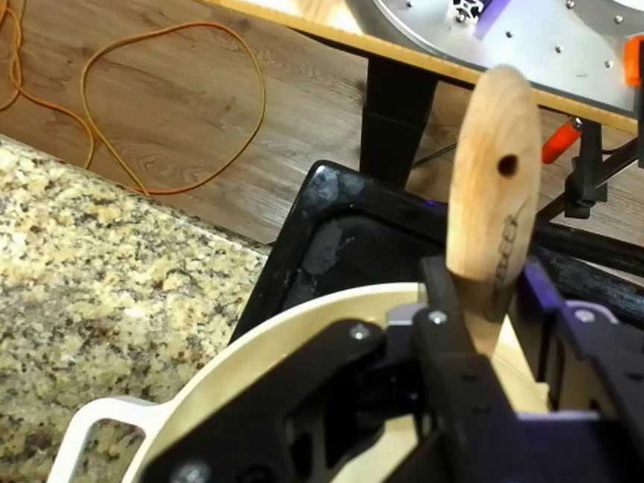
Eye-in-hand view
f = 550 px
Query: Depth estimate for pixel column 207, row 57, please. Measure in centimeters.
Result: 140.8 cm
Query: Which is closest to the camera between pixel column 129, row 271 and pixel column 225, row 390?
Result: pixel column 225, row 390
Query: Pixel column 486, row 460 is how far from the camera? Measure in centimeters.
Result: 7.3 cm
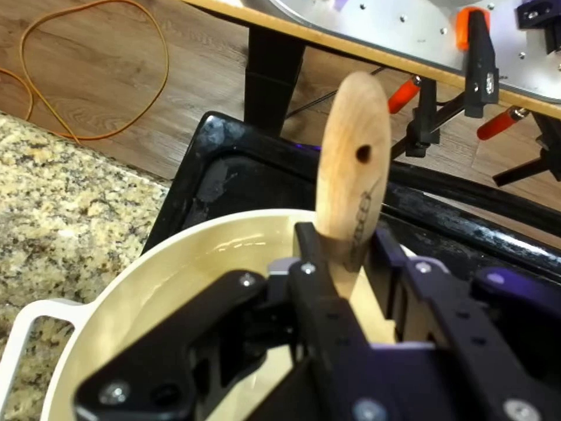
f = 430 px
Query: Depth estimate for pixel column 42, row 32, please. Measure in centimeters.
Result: 127.7 cm
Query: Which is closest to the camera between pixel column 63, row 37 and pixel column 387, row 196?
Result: pixel column 387, row 196
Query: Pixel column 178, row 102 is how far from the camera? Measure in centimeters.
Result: 130.1 cm
